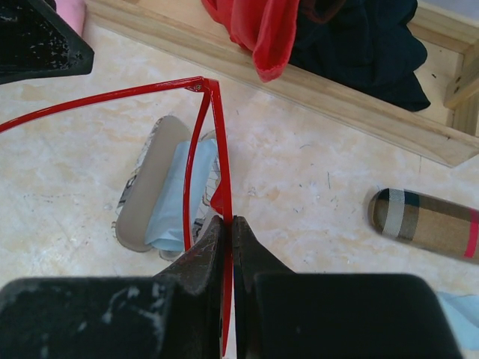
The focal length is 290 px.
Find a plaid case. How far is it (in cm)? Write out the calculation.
Pixel: (431, 224)
Edge pixels: (419, 246), (433, 197)
Span in the image = sqrt((433 - 419)**2 + (246 - 197)**2) = 51 px
Physical span ~ 5.9 cm
Distance = focal length * physical span / span in the image = 290 * 5.9 / 51 = 33.5 cm
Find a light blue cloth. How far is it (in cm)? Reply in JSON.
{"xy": [163, 235], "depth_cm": 29.1}
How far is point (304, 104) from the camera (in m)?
0.41
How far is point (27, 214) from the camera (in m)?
0.33
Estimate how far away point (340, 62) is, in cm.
37.8
